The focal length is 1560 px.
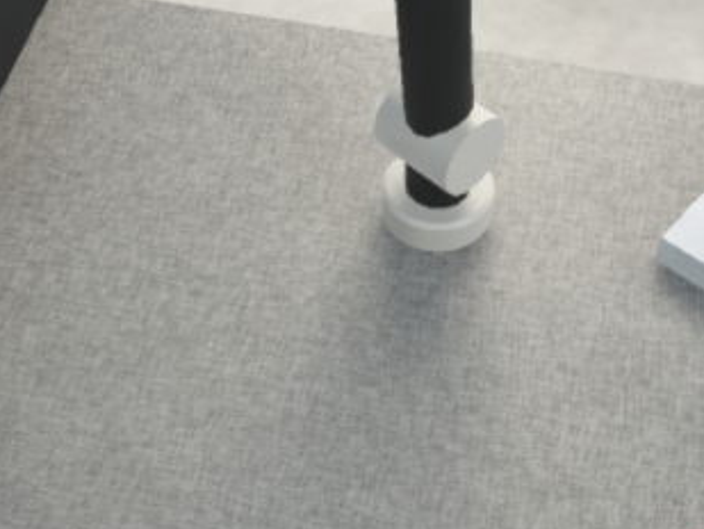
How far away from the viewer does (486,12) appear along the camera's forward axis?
8.699 feet

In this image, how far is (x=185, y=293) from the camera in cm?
126.2

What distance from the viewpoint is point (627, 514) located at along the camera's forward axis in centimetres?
112.7

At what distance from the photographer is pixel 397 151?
4.035 feet

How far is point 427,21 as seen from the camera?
1094 millimetres

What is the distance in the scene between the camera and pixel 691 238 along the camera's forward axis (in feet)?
4.092

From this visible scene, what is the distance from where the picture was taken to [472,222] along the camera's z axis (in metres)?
1.262

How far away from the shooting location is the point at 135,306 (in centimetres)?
125.4
